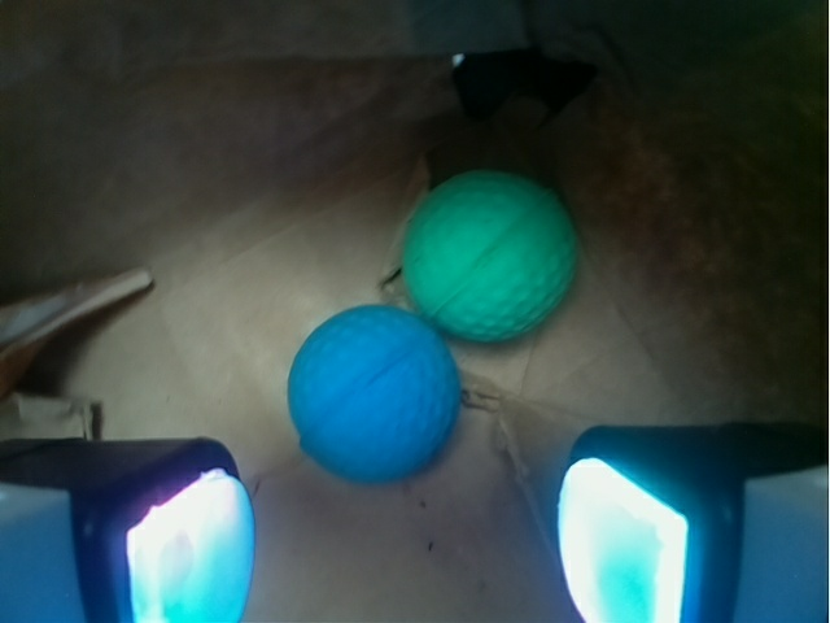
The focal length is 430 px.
Operator: How far away does the blue ball sit from the point where this was shot (centimetres)? Return JSON.
Robot: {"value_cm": 8.8}
Operator: Any idea how wide the blue ball is (centimetres)? Return JSON.
Robot: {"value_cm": 3.8}
